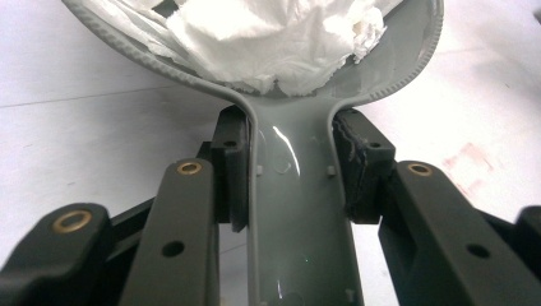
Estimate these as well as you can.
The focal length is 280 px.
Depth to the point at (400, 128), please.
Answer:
0.196m
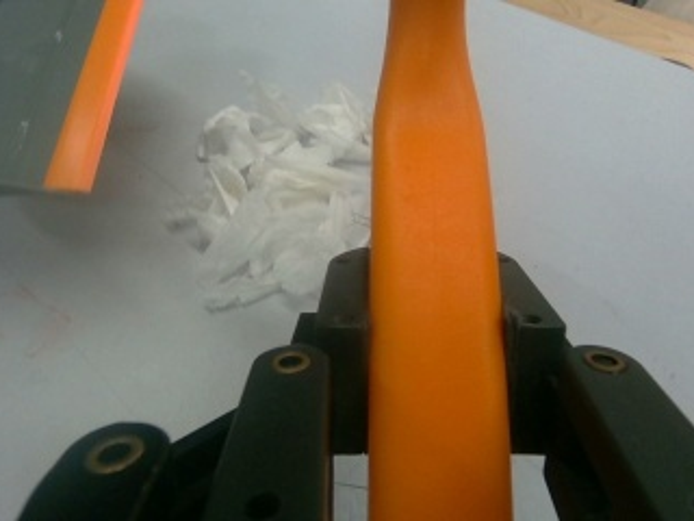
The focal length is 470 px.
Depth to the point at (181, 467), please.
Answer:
0.064m
